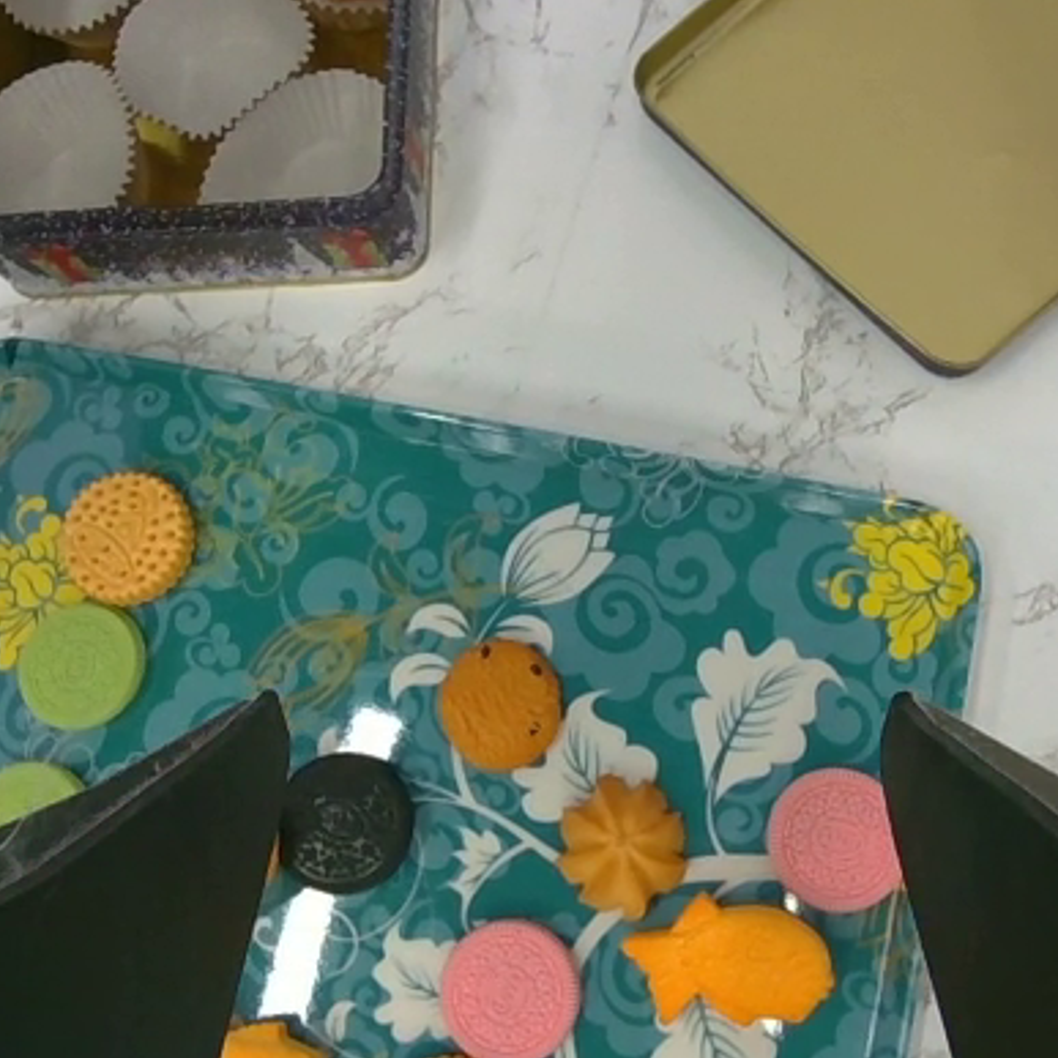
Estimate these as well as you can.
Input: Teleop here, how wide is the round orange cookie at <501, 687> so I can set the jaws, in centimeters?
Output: about 4.0 cm
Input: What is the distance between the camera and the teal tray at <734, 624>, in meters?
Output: about 0.360 m
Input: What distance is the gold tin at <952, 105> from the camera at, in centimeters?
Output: about 39.5 cm
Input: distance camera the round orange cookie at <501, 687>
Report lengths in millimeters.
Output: about 355 mm
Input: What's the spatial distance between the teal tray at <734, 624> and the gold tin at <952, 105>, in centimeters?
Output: about 21.3 cm
